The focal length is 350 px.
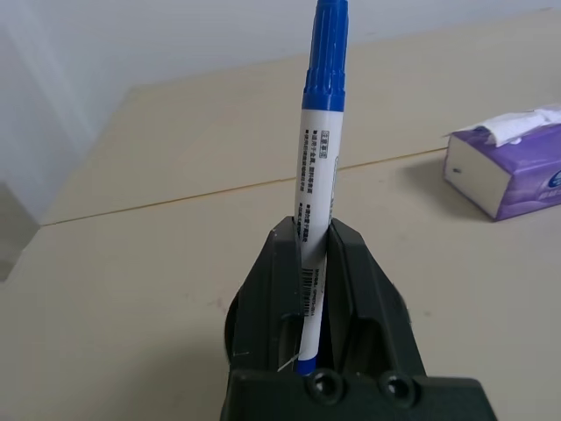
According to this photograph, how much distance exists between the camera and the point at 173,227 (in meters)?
0.415

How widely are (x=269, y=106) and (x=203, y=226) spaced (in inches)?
13.52

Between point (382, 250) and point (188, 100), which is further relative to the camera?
point (188, 100)

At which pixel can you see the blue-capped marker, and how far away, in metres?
(317, 132), 0.109 metres

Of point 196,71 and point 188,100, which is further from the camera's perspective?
point 196,71

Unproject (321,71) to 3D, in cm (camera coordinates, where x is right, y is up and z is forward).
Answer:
(1.3, 4.3, 10.6)

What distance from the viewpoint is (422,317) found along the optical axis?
0.281 metres

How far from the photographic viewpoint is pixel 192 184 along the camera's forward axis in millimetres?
483

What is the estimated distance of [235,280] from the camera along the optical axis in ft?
1.112

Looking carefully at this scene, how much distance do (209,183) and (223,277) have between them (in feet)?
0.580

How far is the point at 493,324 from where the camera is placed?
10.55 inches

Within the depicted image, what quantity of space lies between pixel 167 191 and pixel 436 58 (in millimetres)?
656

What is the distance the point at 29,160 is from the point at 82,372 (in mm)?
845

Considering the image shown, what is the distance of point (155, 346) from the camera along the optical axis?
29.3cm

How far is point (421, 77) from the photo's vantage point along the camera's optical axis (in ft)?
2.230

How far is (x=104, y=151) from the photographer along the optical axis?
1.991 ft

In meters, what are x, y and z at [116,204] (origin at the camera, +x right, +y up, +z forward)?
(-0.225, 0.010, 0.471)

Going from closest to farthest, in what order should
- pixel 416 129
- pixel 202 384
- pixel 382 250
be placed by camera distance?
pixel 202 384 < pixel 382 250 < pixel 416 129
